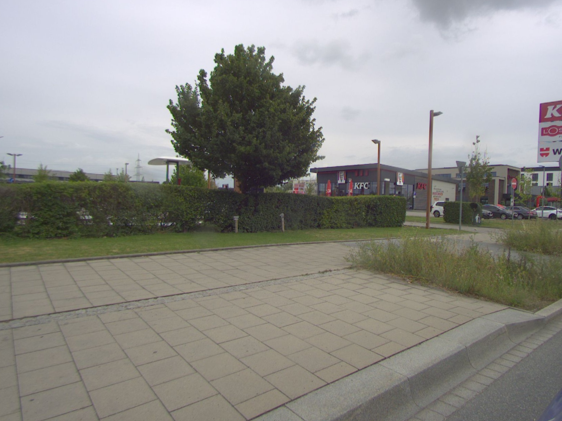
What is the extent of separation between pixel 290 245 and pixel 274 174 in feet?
9.00

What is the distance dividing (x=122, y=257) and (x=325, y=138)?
7.67m

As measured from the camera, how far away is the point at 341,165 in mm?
56852

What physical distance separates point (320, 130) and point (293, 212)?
3.27 meters

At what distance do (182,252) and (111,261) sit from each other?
1430 millimetres

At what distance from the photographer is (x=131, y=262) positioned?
6.43 metres

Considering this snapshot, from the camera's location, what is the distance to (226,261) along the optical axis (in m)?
6.82

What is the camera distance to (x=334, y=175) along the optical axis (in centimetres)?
6024

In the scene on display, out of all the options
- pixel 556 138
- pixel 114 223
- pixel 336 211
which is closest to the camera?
pixel 114 223

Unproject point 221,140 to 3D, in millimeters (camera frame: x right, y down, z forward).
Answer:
(-1745, -1984, 10567)

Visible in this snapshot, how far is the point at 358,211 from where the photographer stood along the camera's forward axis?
1630 cm

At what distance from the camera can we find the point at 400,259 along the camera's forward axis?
6.84m

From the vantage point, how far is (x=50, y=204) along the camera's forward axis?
9210 millimetres

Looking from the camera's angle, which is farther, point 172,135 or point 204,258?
point 172,135

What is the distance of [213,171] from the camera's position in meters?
14.1

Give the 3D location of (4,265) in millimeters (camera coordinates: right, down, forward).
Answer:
(-4348, 832, 5769)

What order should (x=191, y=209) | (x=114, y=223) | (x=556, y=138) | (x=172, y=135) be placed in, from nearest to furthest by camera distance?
(x=114, y=223), (x=191, y=209), (x=172, y=135), (x=556, y=138)

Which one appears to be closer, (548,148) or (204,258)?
(204,258)

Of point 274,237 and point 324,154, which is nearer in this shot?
point 274,237

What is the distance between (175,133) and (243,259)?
6.90 metres

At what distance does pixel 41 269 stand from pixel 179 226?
6.24 m

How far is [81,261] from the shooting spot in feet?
20.7

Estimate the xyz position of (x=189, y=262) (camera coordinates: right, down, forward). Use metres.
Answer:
(-1.67, 0.92, 6.57)
